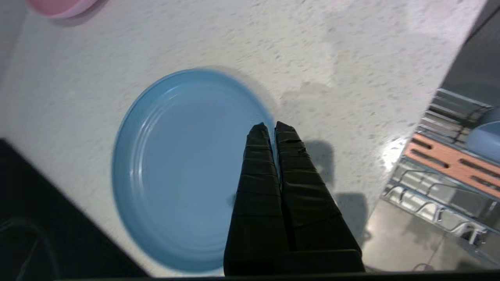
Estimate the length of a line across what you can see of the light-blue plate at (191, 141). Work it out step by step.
Physical size ≈ 18.7 cm
Edge pixels: (148, 255), (219, 72)
Size in pixels = √((219 - 148)² + (255 - 72)²) = 196 px
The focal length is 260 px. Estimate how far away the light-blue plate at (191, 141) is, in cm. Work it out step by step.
Distance from the camera = focal length × physical size / size in pixels = 260 × 18.7 / 196 = 24.8 cm
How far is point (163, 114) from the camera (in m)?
0.26
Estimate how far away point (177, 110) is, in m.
0.26
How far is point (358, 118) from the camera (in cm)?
22.3
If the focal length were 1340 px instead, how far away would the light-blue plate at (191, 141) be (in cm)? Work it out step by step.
Distance from the camera = focal length × physical size / size in pixels = 1340 × 18.7 / 196 = 127.8 cm
